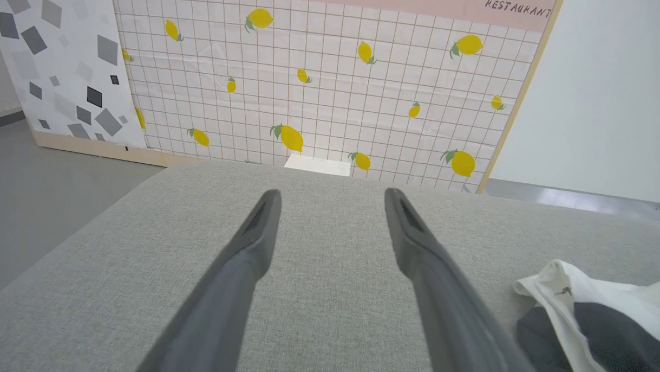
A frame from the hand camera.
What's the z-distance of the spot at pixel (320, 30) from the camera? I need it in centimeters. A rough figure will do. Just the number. 75
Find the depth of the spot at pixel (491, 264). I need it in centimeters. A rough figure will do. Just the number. 29
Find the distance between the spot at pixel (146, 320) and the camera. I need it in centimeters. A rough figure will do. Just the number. 20
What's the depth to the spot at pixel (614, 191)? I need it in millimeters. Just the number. 1097
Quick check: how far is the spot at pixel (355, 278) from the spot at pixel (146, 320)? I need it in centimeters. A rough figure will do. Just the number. 18
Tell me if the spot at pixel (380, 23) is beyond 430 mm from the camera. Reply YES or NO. YES.
